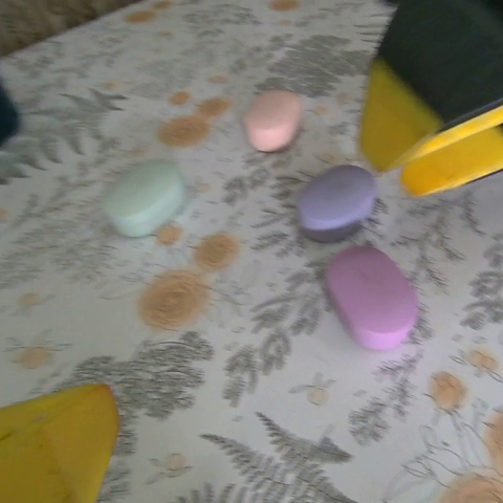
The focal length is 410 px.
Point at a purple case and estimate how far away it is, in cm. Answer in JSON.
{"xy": [370, 297], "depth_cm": 21.4}
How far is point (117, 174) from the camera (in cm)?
31.8
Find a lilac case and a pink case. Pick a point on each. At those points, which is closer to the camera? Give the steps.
Lilac case: at (337, 199), depth ≈ 25.7 cm
Pink case: at (274, 119), depth ≈ 31.7 cm
Comparison: 25.7 < 31.7
Answer: lilac case
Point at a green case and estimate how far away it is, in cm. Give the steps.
Position in the image: (145, 197)
Edges: (112, 223), (178, 169)
Span in the image = √((178 − 112)² + (223 − 169)²) = 85 px
Real span ≈ 5.6 cm
Depth = focal length × real span / span in the image = 410 × 5.6 / 85 = 27.0 cm
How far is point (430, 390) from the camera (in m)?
0.208
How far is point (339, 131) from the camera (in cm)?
34.8
